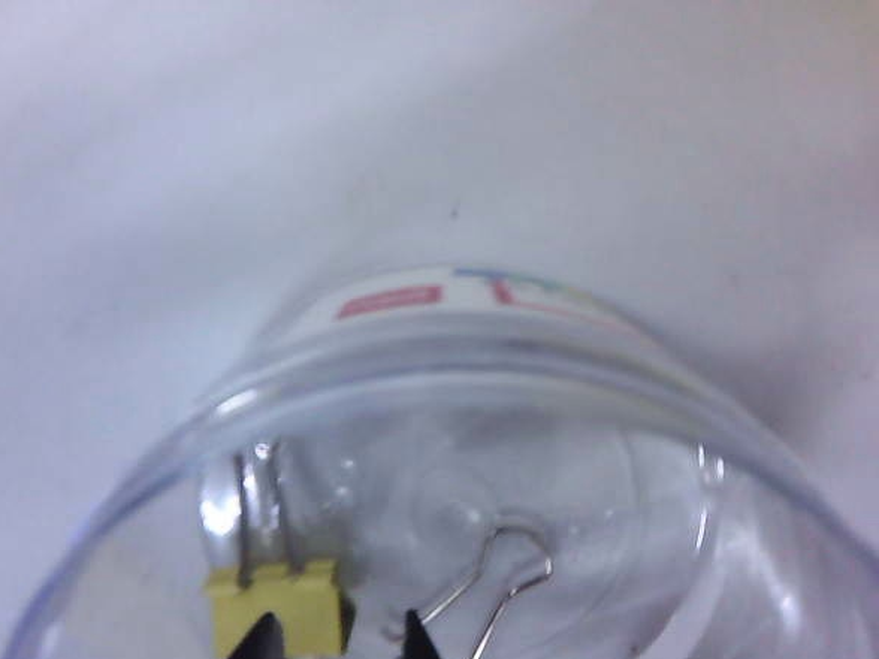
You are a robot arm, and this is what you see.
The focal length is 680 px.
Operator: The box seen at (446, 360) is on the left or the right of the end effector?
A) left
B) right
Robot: B
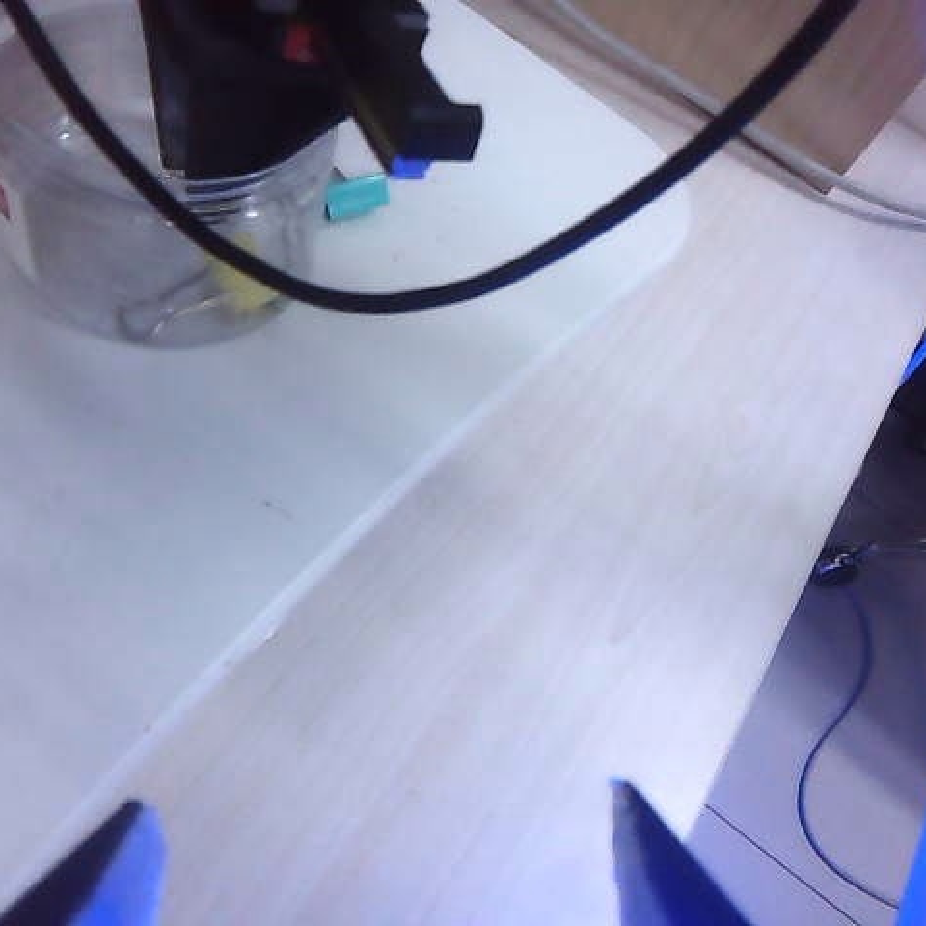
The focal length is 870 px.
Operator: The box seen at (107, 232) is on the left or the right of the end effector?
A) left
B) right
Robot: A
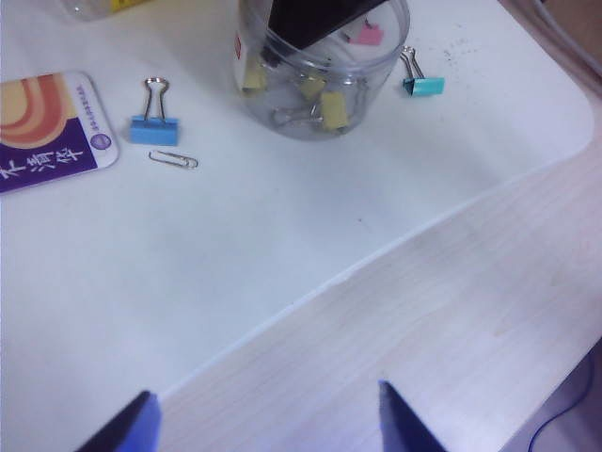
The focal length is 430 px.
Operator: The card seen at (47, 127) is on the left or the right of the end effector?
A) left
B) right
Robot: A
